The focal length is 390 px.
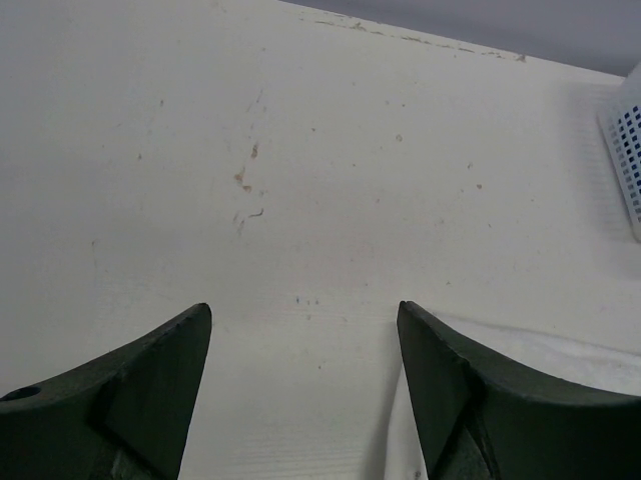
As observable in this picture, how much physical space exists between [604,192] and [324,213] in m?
0.372

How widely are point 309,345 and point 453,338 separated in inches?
10.29

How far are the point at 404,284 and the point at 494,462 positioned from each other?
32.4 centimetres

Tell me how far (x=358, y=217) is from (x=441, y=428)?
0.309m

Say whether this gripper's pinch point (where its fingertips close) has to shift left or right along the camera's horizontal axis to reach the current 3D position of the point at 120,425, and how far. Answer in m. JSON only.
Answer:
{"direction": "left", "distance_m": 0.035}

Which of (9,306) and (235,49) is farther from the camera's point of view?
(235,49)

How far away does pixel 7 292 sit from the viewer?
0.307 metres

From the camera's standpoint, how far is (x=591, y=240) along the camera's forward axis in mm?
465

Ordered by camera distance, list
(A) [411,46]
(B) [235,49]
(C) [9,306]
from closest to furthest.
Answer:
(C) [9,306] < (B) [235,49] < (A) [411,46]

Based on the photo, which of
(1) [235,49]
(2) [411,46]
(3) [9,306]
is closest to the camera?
(3) [9,306]

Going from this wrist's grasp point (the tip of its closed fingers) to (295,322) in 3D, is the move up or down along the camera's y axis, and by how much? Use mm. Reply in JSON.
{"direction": "down", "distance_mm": 47}

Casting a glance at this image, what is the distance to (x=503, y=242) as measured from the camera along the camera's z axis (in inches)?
17.05

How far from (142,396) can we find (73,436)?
0.025 metres

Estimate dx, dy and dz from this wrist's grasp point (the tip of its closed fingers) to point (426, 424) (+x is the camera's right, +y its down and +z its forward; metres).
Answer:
(0.037, 0.028, -0.035)

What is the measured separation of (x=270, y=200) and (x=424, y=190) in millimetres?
168

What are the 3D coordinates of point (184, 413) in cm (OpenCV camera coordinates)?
(-4.3, 5.2, 11.8)

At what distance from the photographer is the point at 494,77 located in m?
0.499

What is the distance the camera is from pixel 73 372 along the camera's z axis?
3.34 inches

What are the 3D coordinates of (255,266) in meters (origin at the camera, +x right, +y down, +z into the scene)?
(-0.065, 0.021, 0.360)

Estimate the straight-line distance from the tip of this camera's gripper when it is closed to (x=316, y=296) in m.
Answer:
0.219

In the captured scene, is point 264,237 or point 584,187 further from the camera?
point 584,187

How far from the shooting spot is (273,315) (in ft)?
1.153

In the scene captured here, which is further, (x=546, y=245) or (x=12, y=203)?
(x=546, y=245)

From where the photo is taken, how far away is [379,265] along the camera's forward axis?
0.389 meters

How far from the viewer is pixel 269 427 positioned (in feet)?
1.068

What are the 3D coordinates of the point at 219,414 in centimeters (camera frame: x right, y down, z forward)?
(-8.8, 14.1, 31.9)

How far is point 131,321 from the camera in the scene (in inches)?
12.71
